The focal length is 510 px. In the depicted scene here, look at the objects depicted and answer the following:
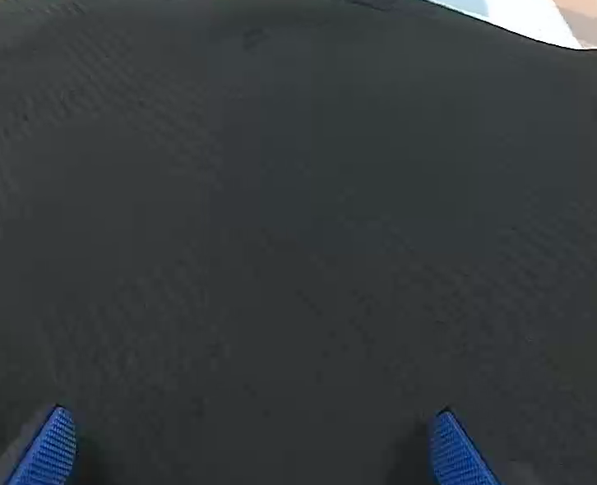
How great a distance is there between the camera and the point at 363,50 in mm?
243

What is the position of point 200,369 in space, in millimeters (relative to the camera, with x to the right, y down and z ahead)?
(-26, 34, 131)

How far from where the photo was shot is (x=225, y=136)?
19.6 cm

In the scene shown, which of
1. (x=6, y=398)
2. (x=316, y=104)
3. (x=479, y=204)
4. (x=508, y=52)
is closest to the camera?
(x=6, y=398)

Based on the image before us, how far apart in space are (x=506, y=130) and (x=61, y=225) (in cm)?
18.6

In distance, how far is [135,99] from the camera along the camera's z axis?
0.692 feet

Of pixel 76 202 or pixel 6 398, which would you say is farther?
pixel 76 202

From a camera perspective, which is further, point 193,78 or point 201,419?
point 193,78

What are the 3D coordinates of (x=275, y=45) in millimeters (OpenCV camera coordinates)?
(-10, -101, 244)

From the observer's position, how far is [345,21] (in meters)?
0.262

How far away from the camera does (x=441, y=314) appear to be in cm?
14.7

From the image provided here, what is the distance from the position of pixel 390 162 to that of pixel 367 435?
0.105 m

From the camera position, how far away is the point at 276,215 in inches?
6.66

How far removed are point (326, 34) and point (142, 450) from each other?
0.725 feet

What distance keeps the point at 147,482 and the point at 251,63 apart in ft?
0.624

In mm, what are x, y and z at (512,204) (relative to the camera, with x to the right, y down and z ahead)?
(81, -15, 178)

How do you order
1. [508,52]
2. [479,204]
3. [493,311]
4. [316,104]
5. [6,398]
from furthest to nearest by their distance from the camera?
[508,52] > [316,104] > [479,204] > [493,311] > [6,398]

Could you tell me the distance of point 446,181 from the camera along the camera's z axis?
0.184 m

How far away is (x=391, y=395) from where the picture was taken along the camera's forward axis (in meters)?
0.130

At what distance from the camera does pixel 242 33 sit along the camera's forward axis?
252 millimetres

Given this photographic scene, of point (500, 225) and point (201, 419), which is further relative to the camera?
point (500, 225)

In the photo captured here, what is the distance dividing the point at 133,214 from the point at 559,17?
15.13 inches

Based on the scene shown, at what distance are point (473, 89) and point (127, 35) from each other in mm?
184
